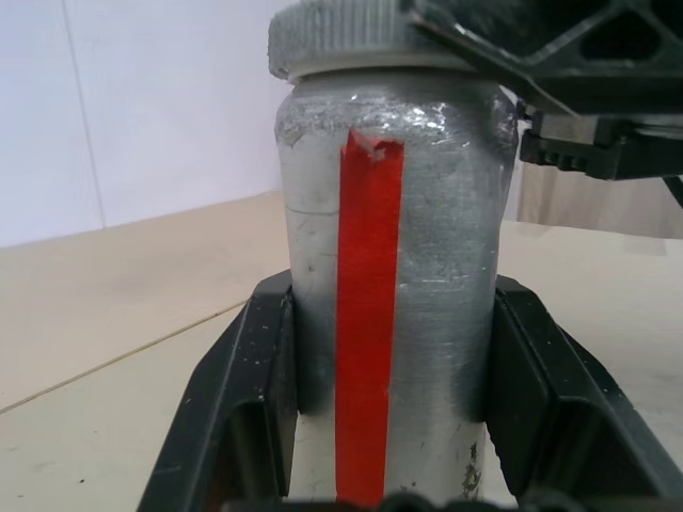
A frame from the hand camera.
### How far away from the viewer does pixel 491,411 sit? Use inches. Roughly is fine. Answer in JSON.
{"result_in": 3}

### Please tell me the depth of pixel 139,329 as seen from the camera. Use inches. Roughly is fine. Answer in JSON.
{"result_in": 13}

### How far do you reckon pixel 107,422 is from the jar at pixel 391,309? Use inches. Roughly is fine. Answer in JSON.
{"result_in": 9}

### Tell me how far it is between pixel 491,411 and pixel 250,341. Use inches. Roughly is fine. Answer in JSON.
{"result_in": 2}

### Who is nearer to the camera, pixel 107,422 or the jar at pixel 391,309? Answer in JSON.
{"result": "jar at pixel 391,309"}

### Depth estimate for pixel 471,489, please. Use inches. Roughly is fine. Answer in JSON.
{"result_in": 3}

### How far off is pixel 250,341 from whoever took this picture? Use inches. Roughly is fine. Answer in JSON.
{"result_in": 3}

